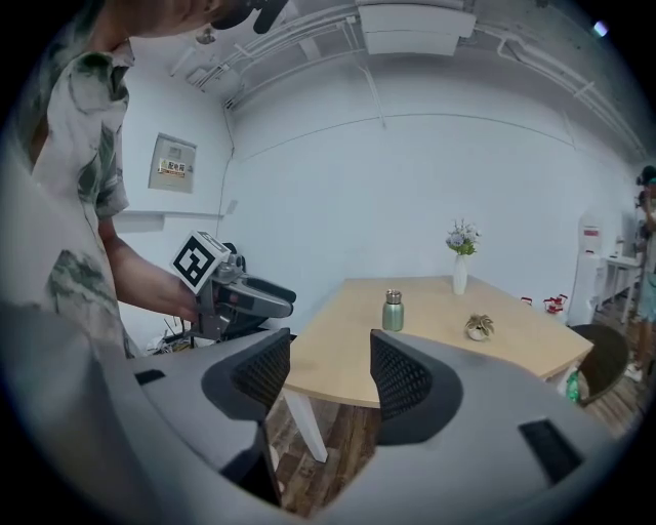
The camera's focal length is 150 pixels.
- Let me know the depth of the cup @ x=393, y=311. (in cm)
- 51.0 cm
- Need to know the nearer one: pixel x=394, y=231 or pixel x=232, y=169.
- pixel x=394, y=231
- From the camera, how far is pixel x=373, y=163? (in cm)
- 120.8 cm
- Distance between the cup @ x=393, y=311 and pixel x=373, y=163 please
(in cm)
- 123.0 cm
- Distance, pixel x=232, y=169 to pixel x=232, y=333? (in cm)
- 189.4 cm
